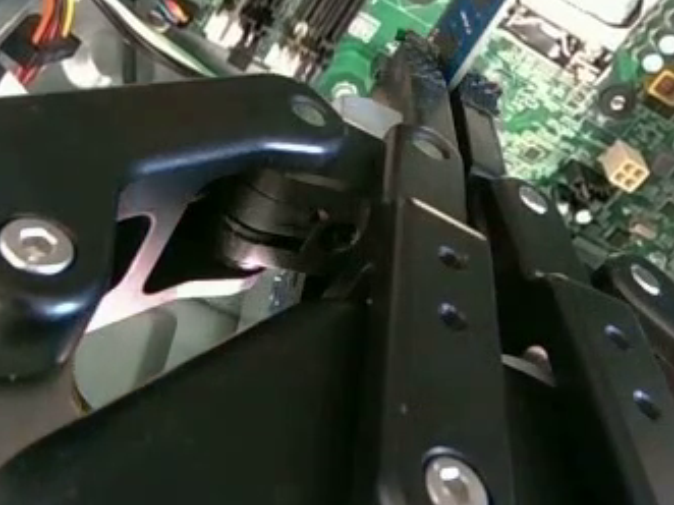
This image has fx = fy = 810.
**What's the z-distance of the point at (379, 402) from the camera, in inches?**
2.8 inches.

**The point at (121, 196) or the point at (90, 35): which one is nearer the camera?**
The point at (121, 196).

**Checking: how far is the point at (206, 133) from the point at (90, 35), in inches?**
6.9 inches.

**Could you work out the distance between the point at (418, 337) and the point at (379, 402), in inches?**
0.4 inches.

**Is the gap between the camera and the point at (418, 337) smaller than 7.3 inches? Yes or no?**
Yes.

**how far the point at (538, 487) from the point at (121, 196)
(in inches)**
2.0 inches.

